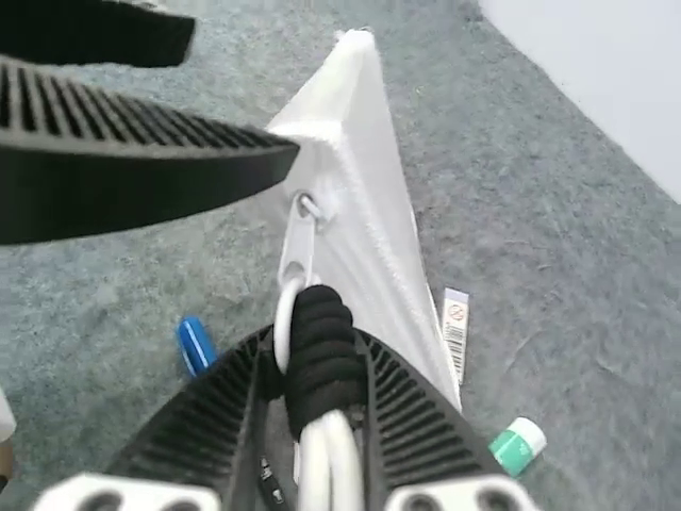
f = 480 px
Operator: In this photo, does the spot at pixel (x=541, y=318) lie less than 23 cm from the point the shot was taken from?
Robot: No
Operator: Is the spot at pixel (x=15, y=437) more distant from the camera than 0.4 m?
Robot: No
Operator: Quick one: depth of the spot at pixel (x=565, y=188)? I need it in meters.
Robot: ~0.390 m
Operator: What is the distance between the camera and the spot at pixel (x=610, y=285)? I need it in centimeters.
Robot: ~35.1 cm
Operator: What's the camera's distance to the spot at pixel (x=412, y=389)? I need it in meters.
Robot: ~0.105 m
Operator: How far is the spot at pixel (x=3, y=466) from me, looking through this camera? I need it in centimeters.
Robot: ~21.7 cm
